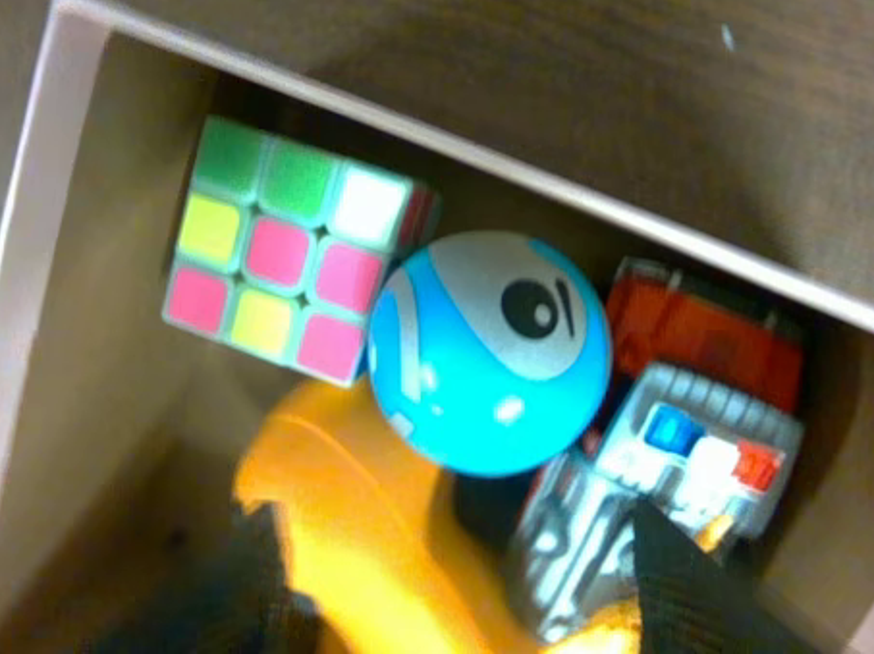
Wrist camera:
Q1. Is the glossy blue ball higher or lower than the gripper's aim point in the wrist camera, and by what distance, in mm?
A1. Up: 7mm

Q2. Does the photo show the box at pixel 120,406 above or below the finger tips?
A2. Above

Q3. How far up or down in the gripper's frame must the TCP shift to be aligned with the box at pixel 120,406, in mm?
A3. Down: 34mm

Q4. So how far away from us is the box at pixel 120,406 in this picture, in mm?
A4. 187mm

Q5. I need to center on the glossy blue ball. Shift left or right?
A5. Right

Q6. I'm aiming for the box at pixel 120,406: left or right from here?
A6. Left

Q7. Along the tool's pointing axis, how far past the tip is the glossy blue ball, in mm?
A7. 47mm

